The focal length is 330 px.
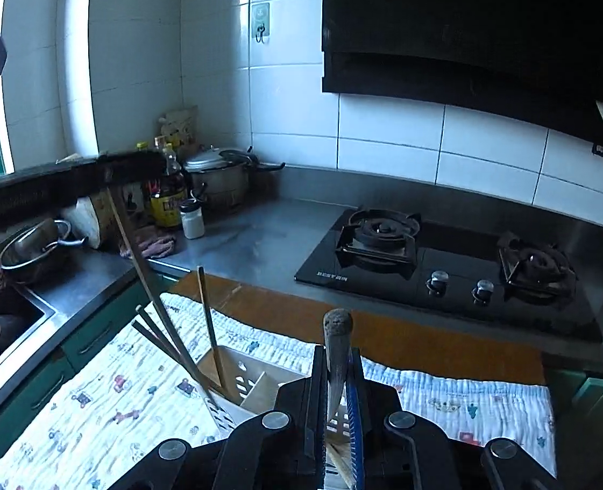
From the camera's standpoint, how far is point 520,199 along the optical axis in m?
0.872

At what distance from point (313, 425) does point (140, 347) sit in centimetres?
58.0

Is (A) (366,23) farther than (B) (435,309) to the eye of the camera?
Yes

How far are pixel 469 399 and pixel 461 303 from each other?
27.5cm

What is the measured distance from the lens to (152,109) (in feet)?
3.532

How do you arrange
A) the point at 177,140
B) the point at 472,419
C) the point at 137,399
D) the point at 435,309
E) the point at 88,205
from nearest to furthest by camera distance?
the point at 472,419 < the point at 137,399 < the point at 435,309 < the point at 88,205 < the point at 177,140

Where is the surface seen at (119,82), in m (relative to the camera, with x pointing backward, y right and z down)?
(-0.902, -0.624, -0.558)

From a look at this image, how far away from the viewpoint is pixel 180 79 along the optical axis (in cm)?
115.5

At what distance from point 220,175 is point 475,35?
0.862 metres

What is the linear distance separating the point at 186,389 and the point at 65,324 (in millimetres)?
422

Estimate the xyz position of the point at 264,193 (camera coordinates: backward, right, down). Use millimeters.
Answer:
(-1220, -137, -190)

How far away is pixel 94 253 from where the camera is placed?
902mm

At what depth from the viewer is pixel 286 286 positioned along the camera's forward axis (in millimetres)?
726

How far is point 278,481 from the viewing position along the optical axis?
0.062 m

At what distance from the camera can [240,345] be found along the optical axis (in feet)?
1.817

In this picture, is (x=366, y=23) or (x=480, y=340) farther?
(x=366, y=23)

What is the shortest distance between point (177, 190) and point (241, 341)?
591 mm

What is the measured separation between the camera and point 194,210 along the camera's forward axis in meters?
0.916

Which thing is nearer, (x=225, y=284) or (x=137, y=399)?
(x=137, y=399)

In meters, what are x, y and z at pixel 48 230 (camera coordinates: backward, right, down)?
(-0.792, -0.771, -0.064)

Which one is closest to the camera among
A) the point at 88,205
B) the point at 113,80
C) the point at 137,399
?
the point at 137,399

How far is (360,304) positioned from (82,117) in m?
1.048

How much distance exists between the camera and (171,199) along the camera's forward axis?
95.1cm
